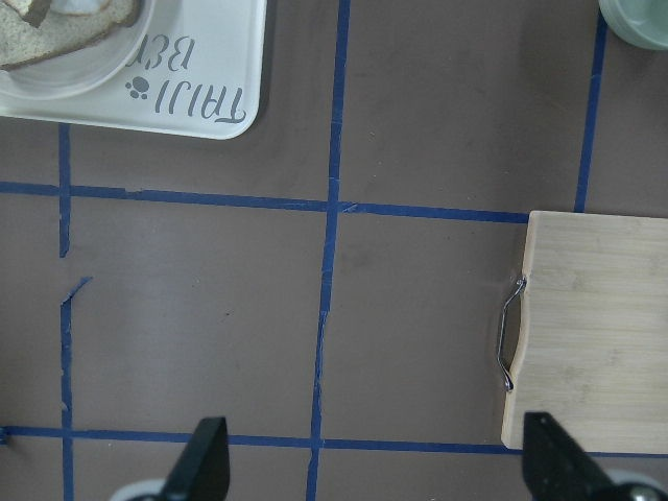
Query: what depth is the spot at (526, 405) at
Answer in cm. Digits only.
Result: 47.8
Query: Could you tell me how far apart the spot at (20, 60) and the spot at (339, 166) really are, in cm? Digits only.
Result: 28.5
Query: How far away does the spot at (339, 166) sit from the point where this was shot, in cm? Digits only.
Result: 45.1
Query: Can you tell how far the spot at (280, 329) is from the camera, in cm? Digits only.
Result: 47.1
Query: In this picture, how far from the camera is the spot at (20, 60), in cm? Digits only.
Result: 40.6
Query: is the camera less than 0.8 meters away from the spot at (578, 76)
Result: Yes
